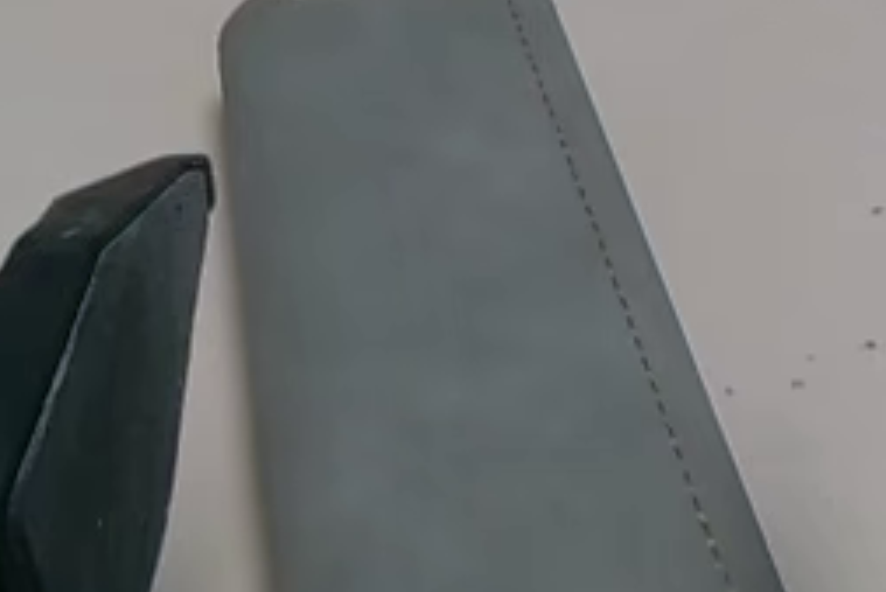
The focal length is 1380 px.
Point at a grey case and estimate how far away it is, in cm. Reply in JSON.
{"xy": [506, 495], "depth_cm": 16.2}
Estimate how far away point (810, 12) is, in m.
0.26
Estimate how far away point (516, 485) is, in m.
0.16
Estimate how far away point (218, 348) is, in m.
0.21
